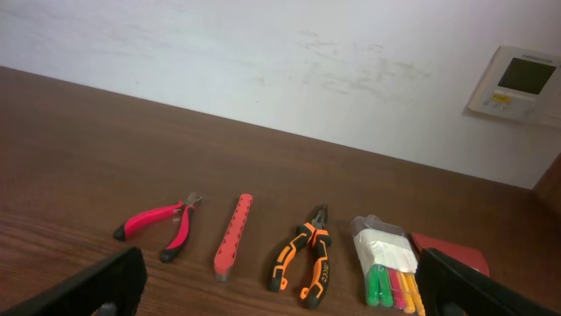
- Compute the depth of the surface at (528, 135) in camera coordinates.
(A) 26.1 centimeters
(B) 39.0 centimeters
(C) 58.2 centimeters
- C
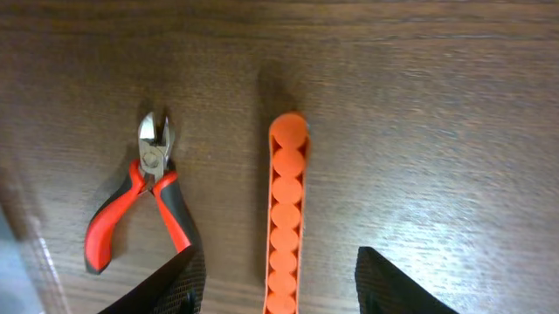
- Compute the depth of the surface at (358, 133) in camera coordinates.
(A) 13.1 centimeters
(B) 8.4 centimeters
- A
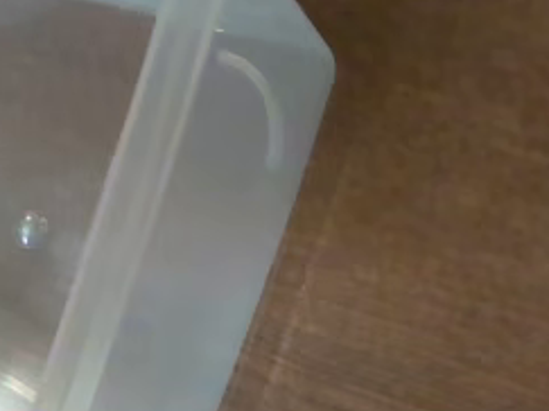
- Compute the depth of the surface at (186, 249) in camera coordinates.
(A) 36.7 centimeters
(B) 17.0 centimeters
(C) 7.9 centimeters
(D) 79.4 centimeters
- B
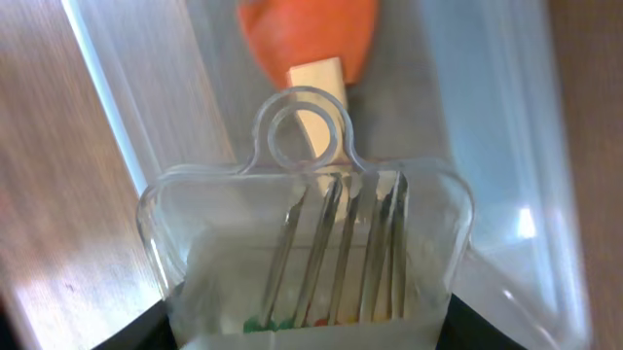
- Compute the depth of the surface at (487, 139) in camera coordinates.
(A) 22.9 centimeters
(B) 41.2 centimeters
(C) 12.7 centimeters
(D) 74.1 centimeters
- A
